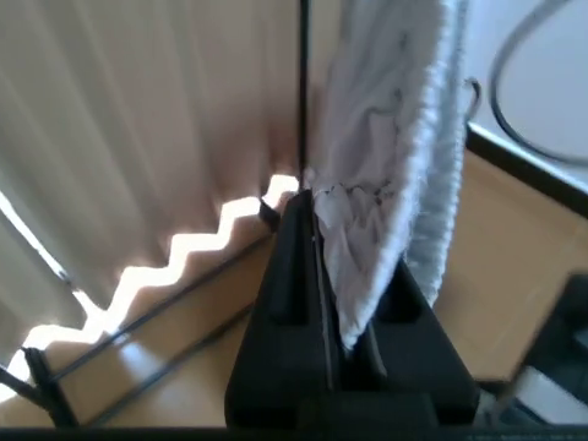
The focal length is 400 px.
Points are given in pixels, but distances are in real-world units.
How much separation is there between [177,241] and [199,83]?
18.76 inches

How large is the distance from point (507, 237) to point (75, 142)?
1.205 m

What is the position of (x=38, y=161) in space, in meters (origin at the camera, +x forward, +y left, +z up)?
(0.750, 0.478, 0.112)

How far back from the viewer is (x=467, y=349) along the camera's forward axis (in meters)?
1.036

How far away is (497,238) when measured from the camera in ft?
4.069

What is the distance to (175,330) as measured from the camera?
3.502 feet

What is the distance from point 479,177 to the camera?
1397mm

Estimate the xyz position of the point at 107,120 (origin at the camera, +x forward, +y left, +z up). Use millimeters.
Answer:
(793, 369, 198)

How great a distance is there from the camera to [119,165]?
0.870 metres

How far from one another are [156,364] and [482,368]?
830 mm

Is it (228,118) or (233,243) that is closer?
(228,118)

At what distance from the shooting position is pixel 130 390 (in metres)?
0.973

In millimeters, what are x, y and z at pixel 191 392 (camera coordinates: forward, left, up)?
(976, 249, -419)

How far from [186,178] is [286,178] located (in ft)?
1.303

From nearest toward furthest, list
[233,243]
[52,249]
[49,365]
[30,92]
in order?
[30,92], [52,249], [49,365], [233,243]

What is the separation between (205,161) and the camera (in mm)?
1033

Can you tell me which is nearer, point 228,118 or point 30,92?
point 30,92

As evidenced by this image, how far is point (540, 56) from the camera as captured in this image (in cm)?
116.3

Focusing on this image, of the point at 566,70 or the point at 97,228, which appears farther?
the point at 566,70

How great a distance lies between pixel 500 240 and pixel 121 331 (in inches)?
44.59

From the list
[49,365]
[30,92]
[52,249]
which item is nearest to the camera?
[30,92]

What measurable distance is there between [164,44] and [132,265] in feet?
1.948

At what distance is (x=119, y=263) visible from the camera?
106.2 cm
